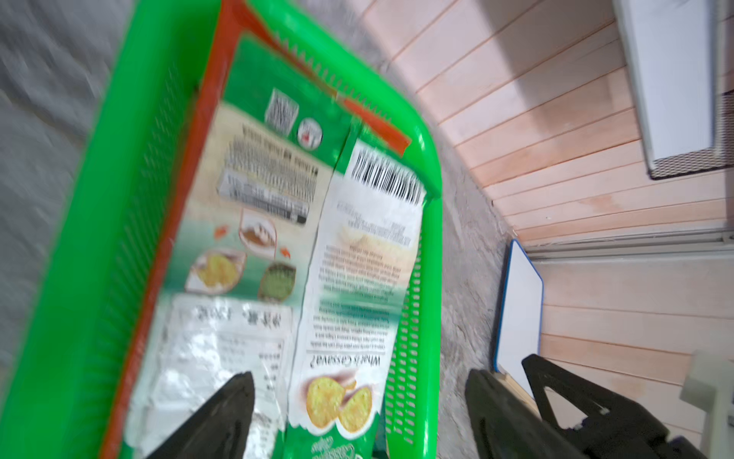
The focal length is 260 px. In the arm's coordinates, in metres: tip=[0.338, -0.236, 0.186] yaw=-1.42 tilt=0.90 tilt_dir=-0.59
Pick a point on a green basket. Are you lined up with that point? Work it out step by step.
Green basket: pixel (57, 410)
Where the gripper would land if lowered straight down: (260, 334)
Error right in the picture: about -0.087 m
Error up in the picture: about -0.016 m
Picture right, in the arm's axes = (cos(yaw), sin(yaw)) = (cos(-1.42), sin(-1.42)) = (0.150, -0.989)
Picture up, in the arm's axes = (-sin(yaw), cos(yaw)) = (0.989, 0.150)
Move = error right * picture right + error up * picture up = -0.087 * (0.150, -0.989) + (-0.016) * (0.989, 0.150) = (-0.029, 0.084) m
Target = tip + move = (0.338, -0.236) + (-0.029, 0.084) = (0.309, -0.152) m
Length of the move = sqrt((-0.029)^2 + 0.084^2) = 0.089 m
Lined up (within 0.02 m)? 0.089 >= 0.02, so no
